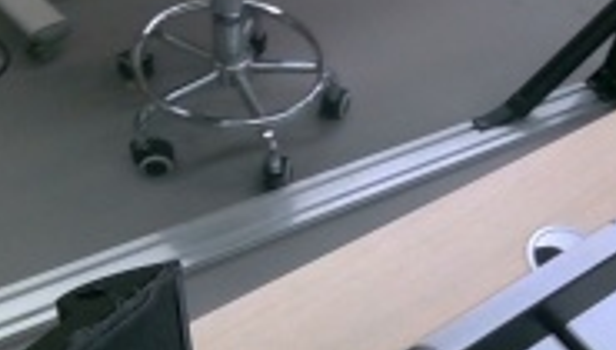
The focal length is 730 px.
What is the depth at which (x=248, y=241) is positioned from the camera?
121.3 cm

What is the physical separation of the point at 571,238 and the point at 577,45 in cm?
101.4

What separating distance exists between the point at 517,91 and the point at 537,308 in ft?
4.304

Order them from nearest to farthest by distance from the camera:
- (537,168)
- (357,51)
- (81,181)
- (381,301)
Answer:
1. (381,301)
2. (537,168)
3. (81,181)
4. (357,51)

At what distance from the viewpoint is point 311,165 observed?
133.5cm

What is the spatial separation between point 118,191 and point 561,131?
835 millimetres

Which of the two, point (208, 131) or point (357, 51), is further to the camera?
point (357, 51)

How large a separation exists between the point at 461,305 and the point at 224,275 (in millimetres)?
798

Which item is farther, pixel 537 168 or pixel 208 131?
pixel 208 131

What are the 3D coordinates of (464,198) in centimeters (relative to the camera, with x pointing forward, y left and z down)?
(48.4, -10.6, 1.5)

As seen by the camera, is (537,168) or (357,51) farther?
(357,51)

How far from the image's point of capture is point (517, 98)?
1414 millimetres

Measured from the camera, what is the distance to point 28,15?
1446 mm

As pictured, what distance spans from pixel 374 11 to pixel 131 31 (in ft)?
1.640

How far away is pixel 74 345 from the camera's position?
0.074 metres

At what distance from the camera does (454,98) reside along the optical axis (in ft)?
4.867

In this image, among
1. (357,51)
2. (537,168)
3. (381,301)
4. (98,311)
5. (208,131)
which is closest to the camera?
(98,311)

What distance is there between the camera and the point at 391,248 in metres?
0.454

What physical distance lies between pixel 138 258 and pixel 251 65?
0.371 meters

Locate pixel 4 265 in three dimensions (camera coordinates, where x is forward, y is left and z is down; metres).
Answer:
(1.185, 0.439, 0.139)

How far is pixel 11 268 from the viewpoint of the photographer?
46.56 inches

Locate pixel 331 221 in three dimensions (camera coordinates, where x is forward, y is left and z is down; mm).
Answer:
(1265, -44, 81)

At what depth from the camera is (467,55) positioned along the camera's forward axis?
1577 mm
